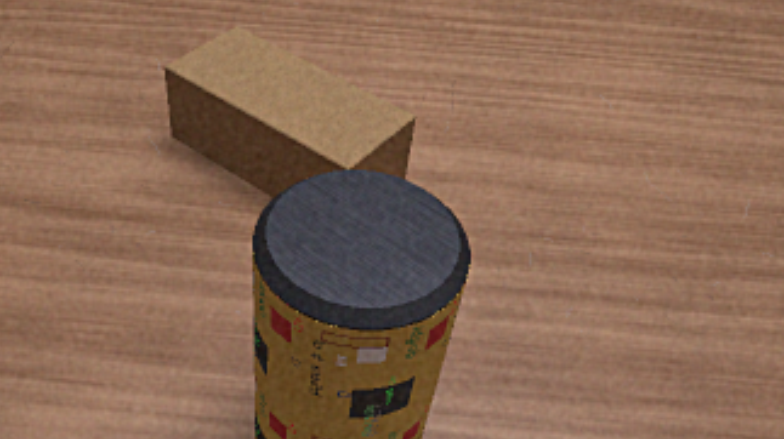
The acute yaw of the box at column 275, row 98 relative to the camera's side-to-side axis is 35 degrees.
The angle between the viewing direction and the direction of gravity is 47 degrees.
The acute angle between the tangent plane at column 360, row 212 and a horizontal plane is 0 degrees.
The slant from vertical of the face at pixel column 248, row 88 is 90 degrees.
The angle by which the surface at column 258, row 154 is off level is 90 degrees.
